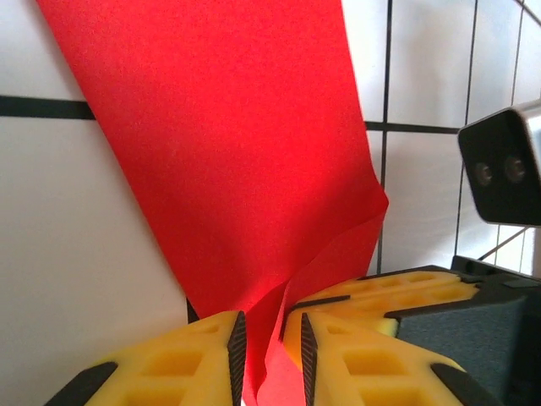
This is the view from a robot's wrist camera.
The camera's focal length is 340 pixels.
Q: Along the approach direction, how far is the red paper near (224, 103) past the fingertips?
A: 29mm
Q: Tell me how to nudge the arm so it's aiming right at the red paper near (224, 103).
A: 14mm left and 56mm up
